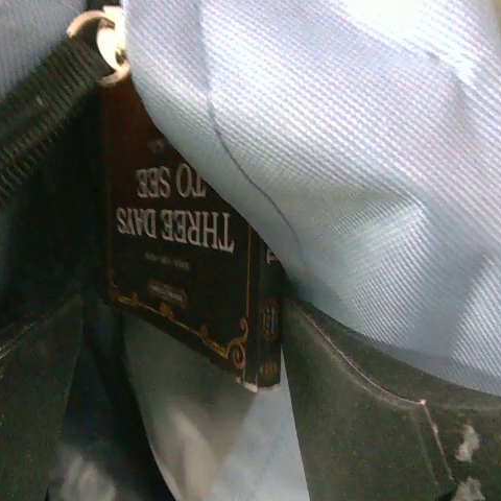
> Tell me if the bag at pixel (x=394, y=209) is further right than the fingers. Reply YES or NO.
YES.
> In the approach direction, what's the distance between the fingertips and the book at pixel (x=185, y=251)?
0.5 cm.
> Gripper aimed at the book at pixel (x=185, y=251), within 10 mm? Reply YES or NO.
NO.
